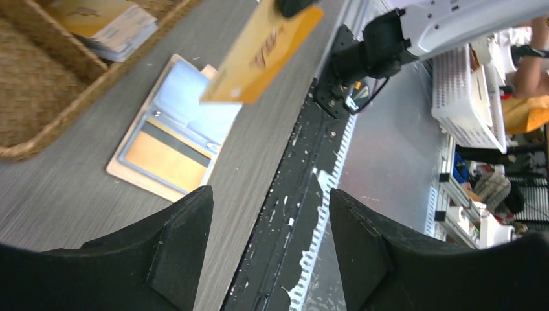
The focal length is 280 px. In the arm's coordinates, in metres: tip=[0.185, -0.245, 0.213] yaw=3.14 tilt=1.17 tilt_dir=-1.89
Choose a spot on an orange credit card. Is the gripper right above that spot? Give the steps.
Orange credit card: at (273, 35)
Where the gripper would land: (161, 201)
Gap right in the image ≈ 0.004 m
Gap up in the image ≈ 0.094 m
Image right, in the arm's axes = (cos(yaw), sin(yaw)) = (cos(3.14), sin(3.14)) = (-1.000, 0.002)
Image up, in the arm's axes = (-sin(yaw), cos(yaw)) = (-0.002, -1.000)
Move = gap right × image right + gap up × image up = 0.004 × (-1.000, 0.002) + 0.094 × (-0.002, -1.000) = (-0.004, -0.094) m
New position = tip + move = (0.185, -0.245) + (-0.004, -0.094) = (0.181, -0.339) m
Distance to move = √((-0.004)² + (-0.094)²) = 0.094 m
Lined up (within 0.02 m)? 0.094 ≥ 0.02, so no
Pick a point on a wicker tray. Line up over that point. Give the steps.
Wicker tray: at (56, 77)
Where the gripper would land: (161, 201)
Gap right in the image ≈ -0.106 m
Gap up in the image ≈ 0.113 m
Image right, in the arm's axes = (cos(yaw), sin(yaw)) = (cos(3.14), sin(3.14)) = (-1.000, 0.002)
Image up, in the arm's axes = (-sin(yaw), cos(yaw)) = (-0.002, -1.000)
Move = gap right × image right + gap up × image up = -0.106 × (-1.000, 0.002) + 0.113 × (-0.002, -1.000) = (0.106, -0.113) m
New position = tip + move = (0.185, -0.245) + (0.106, -0.113) = (0.291, -0.358) m
Distance to move = √(0.106² + (-0.113)²) = 0.155 m
Lined up before moving (within 0.02 m)? 0.155 ≥ 0.02, so no
